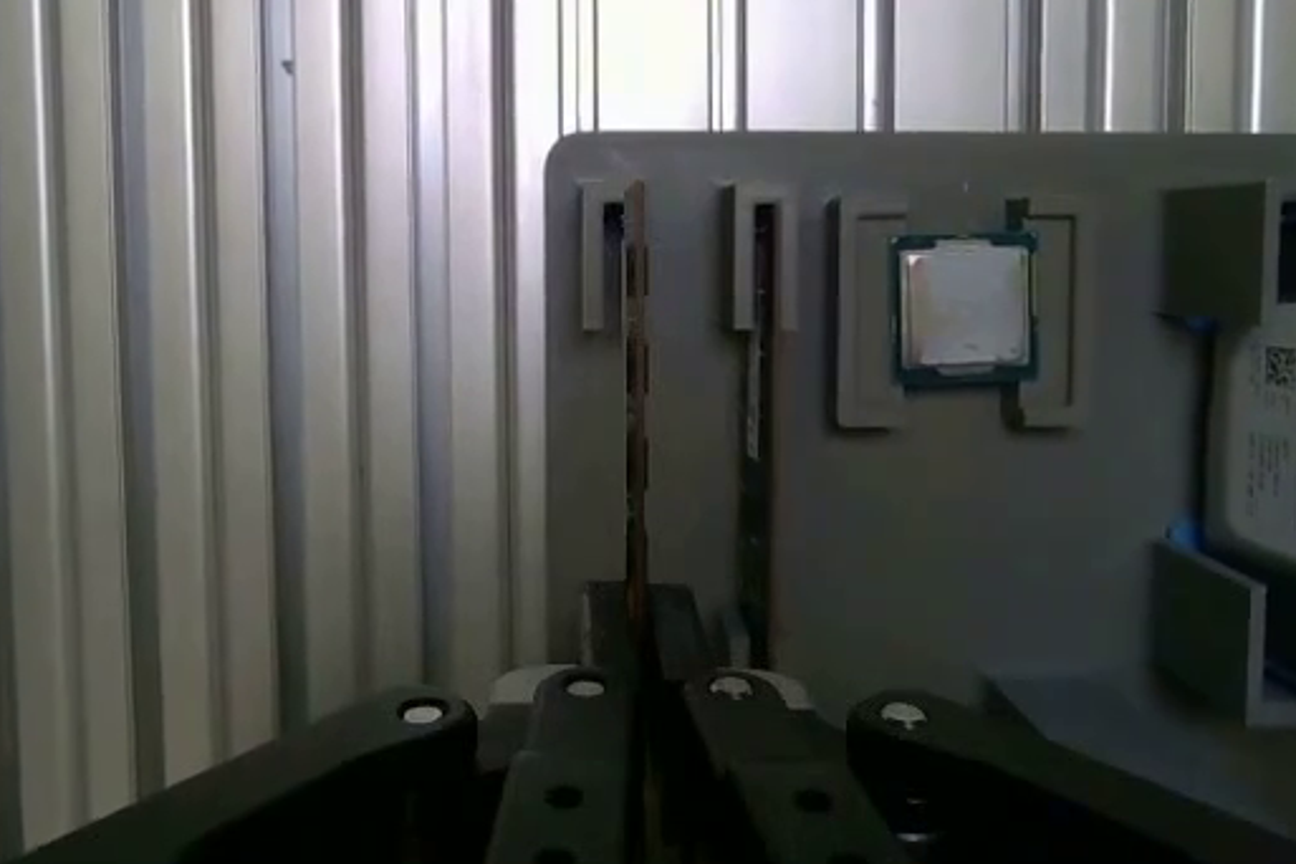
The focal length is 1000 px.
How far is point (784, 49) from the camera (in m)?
0.260
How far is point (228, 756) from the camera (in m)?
0.270
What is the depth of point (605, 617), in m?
0.148
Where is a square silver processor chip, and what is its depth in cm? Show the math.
Location: (963, 296)
Edge pixels: (963, 238), (963, 375)
Size in pixels = 375 - 238 = 137 px
Actual size ≈ 3.4 cm
Distance from the camera = focal length * actual size / size in pixels = 1000 * 3.4 / 137 = 24.8 cm
